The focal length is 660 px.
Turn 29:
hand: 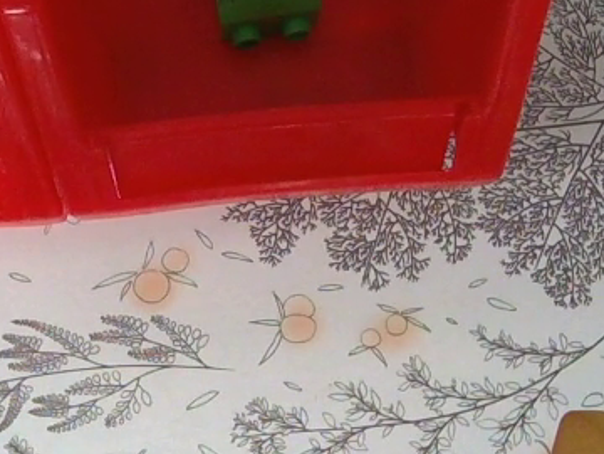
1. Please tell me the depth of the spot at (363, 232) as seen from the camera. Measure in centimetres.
21.2
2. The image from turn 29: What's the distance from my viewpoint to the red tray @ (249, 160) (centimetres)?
17.2
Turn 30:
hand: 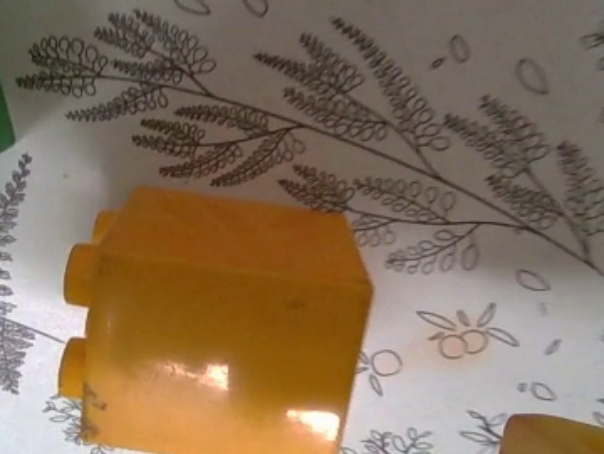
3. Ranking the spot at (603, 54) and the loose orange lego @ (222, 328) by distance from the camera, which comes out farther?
spot at (603, 54)
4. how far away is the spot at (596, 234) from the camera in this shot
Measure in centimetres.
12.3
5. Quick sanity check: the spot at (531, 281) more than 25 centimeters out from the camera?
no
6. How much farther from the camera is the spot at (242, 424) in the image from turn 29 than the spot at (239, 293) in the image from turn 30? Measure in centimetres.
11.4
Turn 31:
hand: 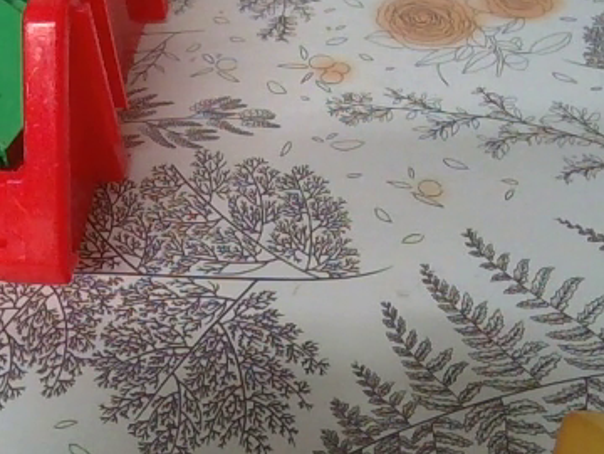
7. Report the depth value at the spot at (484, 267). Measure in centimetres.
20.1
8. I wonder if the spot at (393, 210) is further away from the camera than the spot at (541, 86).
no
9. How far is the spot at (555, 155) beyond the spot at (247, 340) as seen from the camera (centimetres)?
4.5
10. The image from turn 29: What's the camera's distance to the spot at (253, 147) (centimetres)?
17.0
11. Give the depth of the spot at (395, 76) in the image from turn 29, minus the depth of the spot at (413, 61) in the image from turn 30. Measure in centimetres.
10.3
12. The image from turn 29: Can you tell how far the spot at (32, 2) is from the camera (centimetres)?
13.2
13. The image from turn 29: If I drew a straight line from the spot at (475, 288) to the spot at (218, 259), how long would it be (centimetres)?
8.1
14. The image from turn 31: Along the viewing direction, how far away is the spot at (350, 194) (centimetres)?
21.6
